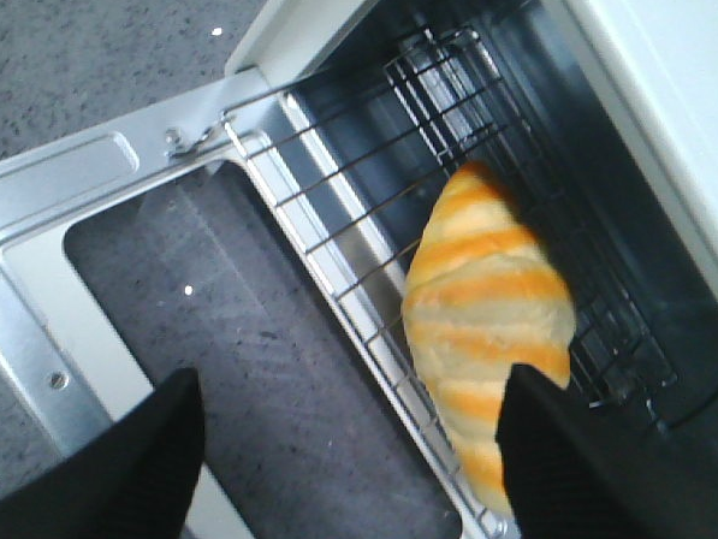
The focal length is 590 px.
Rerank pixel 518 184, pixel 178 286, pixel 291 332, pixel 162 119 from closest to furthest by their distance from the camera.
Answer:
pixel 162 119 → pixel 178 286 → pixel 291 332 → pixel 518 184

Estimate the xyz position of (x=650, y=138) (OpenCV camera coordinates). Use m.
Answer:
(0.087, -0.039, 0.175)

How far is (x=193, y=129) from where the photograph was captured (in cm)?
26.8

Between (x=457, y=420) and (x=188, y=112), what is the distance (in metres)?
0.179

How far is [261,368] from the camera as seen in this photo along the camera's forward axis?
29.8cm

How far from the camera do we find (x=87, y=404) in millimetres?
223

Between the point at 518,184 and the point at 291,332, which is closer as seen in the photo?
the point at 291,332

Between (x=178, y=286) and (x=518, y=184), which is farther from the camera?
(x=518, y=184)

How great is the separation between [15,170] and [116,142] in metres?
0.040

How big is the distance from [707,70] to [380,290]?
0.550 feet

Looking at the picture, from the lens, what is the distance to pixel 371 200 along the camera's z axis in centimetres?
31.0

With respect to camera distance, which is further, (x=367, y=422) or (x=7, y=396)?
(x=367, y=422)

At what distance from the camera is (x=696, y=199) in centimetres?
17.5

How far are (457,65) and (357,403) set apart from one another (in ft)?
0.720

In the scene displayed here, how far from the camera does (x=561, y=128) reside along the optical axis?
0.379 m

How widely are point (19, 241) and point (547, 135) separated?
1.015 feet

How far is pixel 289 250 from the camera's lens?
1.058 ft

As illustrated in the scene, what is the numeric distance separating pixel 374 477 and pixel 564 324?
0.138m

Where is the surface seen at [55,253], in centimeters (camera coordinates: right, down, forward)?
(-11.6, -0.6, 22.8)

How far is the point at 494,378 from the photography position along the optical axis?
0.752 ft

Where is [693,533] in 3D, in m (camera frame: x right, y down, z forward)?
(0.035, 0.028, 0.063)

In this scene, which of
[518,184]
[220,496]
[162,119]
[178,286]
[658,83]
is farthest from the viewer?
[518,184]

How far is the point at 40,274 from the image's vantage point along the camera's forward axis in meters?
0.223
